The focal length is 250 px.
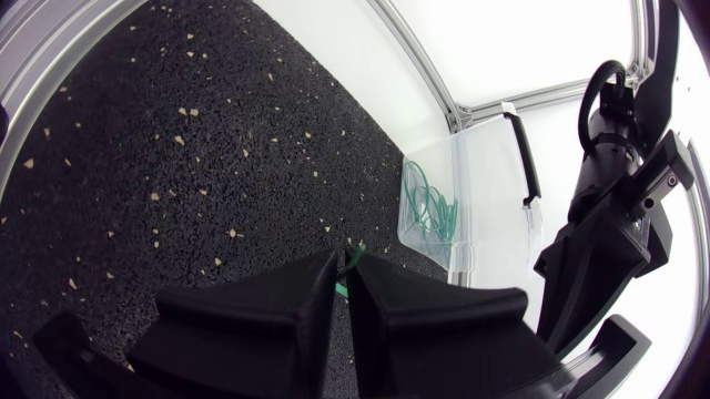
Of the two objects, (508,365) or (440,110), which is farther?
(440,110)

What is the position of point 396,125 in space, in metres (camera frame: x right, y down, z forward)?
(0.085, -0.100, 0.399)

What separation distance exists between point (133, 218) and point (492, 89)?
0.833 m

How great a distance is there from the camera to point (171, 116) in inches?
5.07

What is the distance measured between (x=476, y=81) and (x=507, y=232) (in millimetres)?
589

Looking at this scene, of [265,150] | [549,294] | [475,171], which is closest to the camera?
[549,294]

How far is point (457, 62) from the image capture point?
58.9 centimetres

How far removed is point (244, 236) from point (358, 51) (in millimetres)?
325

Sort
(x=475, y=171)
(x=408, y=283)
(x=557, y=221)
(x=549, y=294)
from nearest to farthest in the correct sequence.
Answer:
(x=408, y=283) < (x=549, y=294) < (x=475, y=171) < (x=557, y=221)

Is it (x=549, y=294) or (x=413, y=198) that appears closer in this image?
(x=549, y=294)

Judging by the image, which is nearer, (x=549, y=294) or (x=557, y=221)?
(x=549, y=294)

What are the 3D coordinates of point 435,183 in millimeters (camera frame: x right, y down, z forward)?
(116, -5, 309)

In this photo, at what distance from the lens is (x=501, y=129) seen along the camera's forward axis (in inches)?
9.94

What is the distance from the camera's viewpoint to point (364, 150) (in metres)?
0.292

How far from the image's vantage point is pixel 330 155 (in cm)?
24.3

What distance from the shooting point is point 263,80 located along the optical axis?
0.193m

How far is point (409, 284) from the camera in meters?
0.055

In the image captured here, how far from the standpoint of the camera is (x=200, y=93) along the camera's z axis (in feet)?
0.481

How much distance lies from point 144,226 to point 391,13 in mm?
609

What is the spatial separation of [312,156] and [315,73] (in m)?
0.096

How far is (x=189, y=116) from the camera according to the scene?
13.9 cm

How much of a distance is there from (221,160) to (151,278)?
0.090 m

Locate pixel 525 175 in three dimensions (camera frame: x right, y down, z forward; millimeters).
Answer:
(182, -11, 207)
